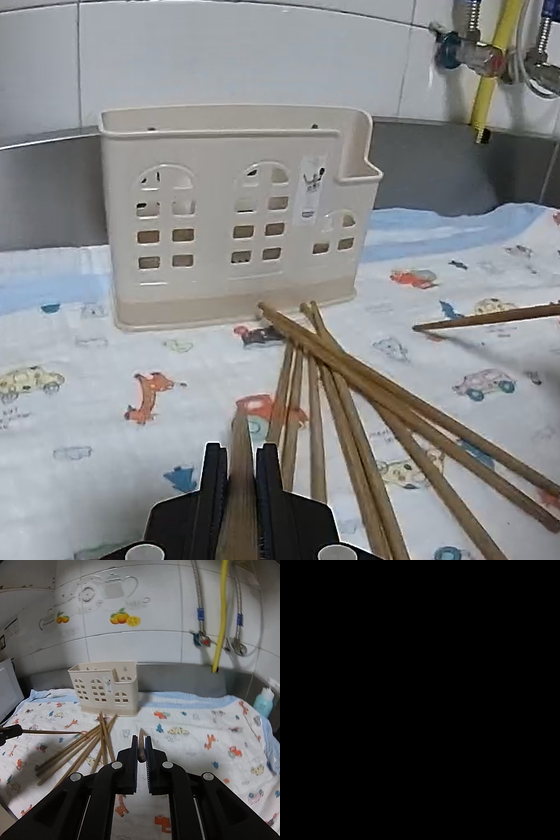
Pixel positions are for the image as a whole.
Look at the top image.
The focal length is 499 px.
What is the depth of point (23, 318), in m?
0.35
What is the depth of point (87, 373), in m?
0.31
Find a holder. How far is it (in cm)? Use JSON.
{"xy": [238, 214], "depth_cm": 31.3}
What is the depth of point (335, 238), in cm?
35.5
